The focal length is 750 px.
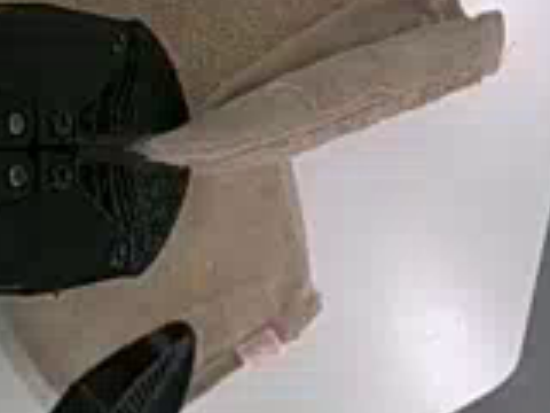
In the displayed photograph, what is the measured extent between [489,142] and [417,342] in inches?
8.57

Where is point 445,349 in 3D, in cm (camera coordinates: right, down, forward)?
(15.9, 13.4, 69.1)

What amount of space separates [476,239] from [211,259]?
0.768 ft

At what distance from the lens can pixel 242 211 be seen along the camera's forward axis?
0.462 m

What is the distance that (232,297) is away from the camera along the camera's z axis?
506 mm

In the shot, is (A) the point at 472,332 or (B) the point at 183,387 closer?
(B) the point at 183,387

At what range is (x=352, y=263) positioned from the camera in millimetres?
552

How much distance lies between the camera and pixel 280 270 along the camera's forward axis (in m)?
0.509

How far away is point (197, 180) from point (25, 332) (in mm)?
128

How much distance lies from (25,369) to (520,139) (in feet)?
1.178

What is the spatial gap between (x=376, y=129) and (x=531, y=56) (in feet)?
0.402

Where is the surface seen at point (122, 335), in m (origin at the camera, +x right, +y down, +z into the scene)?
(-0.089, 0.077, 0.490)

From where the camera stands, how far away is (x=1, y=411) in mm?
503

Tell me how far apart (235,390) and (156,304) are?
0.141 m

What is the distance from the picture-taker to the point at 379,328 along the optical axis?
622 millimetres

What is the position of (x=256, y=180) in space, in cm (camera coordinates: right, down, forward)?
(-0.9, -1.6, 44.9)

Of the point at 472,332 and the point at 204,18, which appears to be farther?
the point at 472,332

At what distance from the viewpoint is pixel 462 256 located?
1.993ft

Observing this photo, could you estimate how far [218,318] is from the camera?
0.513 meters

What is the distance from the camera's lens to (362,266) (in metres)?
0.559
